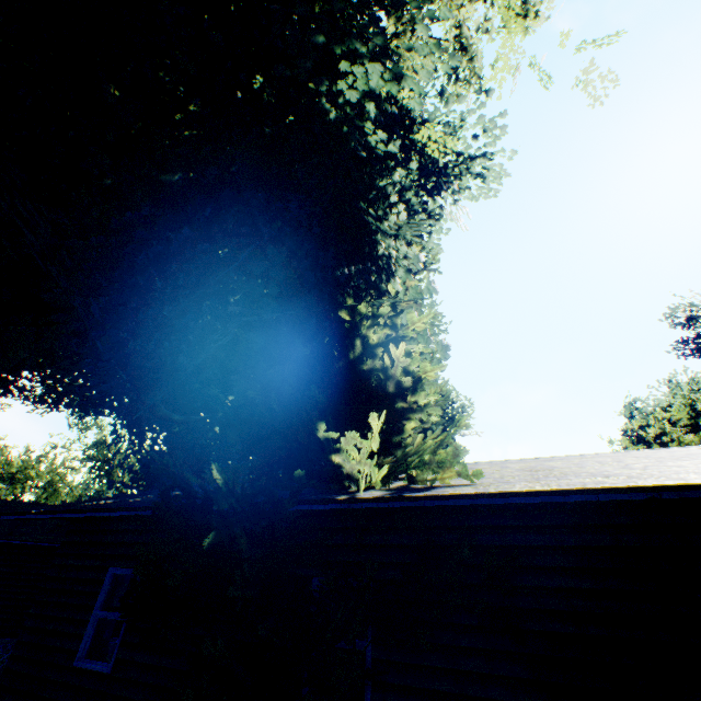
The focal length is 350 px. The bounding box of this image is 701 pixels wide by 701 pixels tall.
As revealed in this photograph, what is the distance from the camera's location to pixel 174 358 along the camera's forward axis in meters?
6.82

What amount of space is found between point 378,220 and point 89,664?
34.8 ft

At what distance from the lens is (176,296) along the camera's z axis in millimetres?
6781

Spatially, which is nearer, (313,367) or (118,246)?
(118,246)

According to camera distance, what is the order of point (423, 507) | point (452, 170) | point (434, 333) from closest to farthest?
point (423, 507) < point (452, 170) < point (434, 333)

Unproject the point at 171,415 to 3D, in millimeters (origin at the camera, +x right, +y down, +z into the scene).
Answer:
(-3549, 1291, 6945)

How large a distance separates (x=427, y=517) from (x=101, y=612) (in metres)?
6.92

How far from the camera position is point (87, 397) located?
1427 cm

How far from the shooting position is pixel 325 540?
19.5 ft

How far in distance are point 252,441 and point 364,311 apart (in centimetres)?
356

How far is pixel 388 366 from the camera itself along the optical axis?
699cm

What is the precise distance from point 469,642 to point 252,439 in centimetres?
493

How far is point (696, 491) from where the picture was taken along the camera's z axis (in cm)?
357

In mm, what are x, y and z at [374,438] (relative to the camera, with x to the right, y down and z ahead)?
(336, 1258, 5000)

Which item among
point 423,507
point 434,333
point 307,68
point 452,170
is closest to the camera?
point 423,507

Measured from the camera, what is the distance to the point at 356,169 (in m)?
7.62

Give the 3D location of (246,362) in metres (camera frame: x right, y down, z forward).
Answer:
(-2.35, 0.26, 7.97)

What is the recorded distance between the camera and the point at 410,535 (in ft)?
18.2

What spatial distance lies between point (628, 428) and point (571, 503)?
155 feet

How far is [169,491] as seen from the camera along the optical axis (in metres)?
5.40

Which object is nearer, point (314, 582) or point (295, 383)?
point (314, 582)

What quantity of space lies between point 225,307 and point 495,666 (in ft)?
33.1

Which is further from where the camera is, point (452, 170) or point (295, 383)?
point (452, 170)
